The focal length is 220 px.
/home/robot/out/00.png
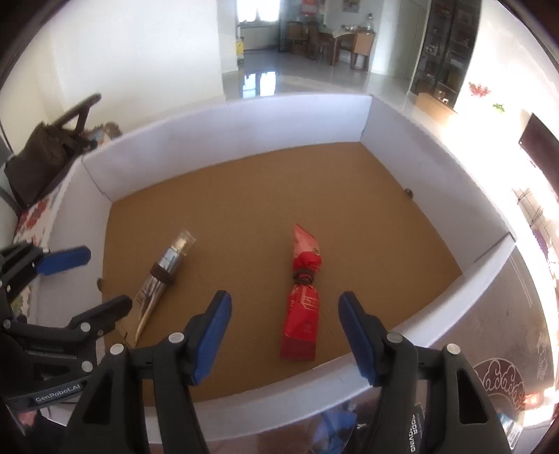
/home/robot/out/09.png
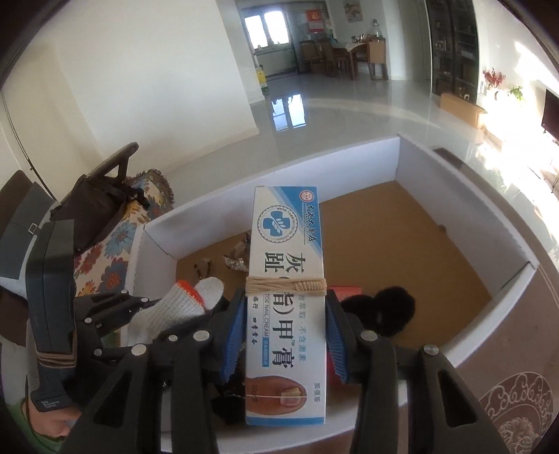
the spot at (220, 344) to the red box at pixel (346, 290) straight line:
204 mm.
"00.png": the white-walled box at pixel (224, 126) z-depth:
254 mm.
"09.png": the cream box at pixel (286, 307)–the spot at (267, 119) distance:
2470 mm.
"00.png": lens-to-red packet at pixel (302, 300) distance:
183 mm.
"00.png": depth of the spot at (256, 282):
219 mm.
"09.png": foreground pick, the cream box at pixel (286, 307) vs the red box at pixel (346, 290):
The cream box.
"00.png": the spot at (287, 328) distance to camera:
170 mm.
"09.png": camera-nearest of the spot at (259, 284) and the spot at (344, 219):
The spot at (259, 284).
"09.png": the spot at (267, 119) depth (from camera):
2148 mm.
